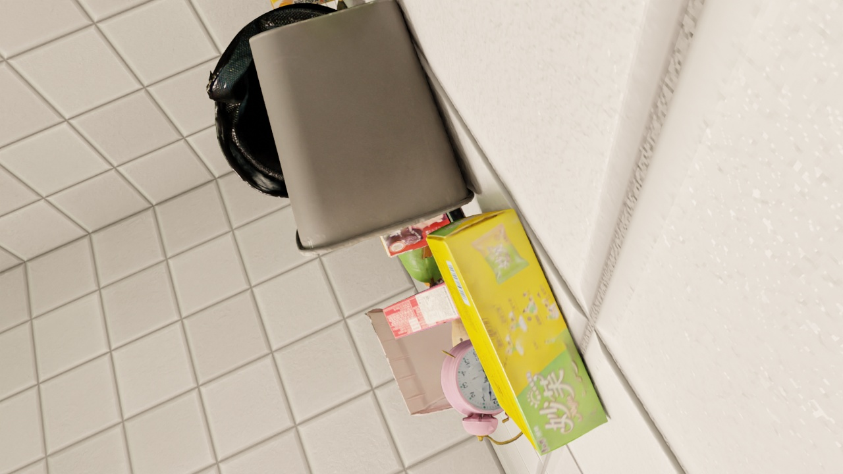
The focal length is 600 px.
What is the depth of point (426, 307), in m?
0.890
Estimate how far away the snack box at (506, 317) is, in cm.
58.5
